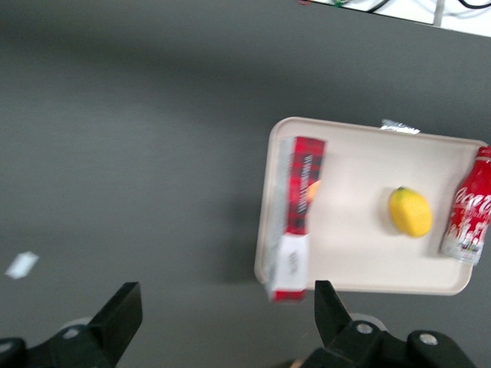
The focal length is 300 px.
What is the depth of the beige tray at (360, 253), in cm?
50.1
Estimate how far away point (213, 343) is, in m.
0.478
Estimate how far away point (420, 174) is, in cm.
49.5
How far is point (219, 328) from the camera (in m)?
0.477
